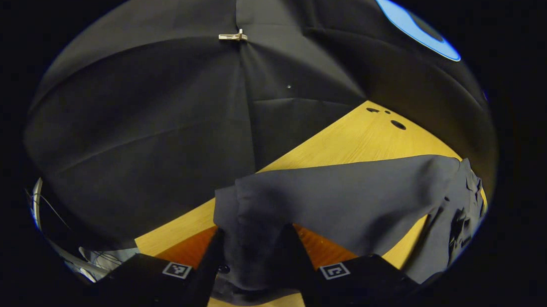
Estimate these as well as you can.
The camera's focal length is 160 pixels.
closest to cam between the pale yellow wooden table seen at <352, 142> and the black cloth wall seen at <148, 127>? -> The pale yellow wooden table
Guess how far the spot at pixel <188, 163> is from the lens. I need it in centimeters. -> 45.2 centimeters
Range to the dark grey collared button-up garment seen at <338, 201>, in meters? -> 0.161 meters
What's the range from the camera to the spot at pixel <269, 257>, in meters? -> 0.112 meters
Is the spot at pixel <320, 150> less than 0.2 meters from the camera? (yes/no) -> No
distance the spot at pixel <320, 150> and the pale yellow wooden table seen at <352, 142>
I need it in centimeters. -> 7.6 centimeters
